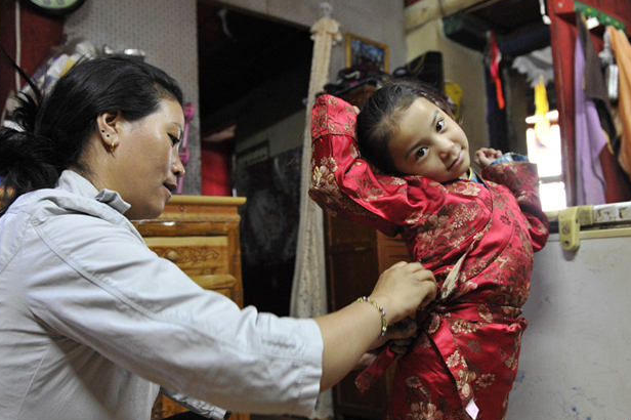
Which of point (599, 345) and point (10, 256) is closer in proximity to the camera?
point (10, 256)

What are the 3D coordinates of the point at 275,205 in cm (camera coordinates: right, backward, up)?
(-34, -414, 4)

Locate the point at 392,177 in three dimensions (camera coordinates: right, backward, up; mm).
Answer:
(175, -1095, 73)

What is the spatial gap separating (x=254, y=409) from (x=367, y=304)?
229mm

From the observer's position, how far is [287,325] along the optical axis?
0.65m

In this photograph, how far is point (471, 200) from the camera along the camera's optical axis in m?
1.10

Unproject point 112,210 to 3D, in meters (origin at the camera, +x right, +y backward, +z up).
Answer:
(-0.32, -0.78, 0.00)

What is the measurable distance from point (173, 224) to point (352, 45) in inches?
85.3

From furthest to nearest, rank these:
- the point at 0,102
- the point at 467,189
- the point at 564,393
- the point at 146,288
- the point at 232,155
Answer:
the point at 232,155 > the point at 0,102 > the point at 564,393 > the point at 467,189 > the point at 146,288

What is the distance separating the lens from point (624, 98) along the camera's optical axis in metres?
2.43

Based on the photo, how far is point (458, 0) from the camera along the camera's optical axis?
352 centimetres

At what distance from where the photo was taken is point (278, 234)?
406cm

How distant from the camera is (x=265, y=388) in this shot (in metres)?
0.62

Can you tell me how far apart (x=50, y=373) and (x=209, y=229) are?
122 centimetres

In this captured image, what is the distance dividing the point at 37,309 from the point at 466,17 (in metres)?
3.63

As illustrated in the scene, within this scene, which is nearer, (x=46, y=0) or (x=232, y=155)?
(x=46, y=0)

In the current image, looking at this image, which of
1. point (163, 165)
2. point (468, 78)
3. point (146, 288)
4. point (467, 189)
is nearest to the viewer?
point (146, 288)

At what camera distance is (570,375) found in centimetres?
135

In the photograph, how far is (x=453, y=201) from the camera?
3.58ft

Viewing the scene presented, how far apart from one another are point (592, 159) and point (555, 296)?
1.35 meters

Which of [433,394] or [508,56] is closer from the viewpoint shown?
[433,394]

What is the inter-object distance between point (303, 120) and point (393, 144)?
10.6 feet

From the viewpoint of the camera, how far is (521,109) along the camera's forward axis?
162 inches
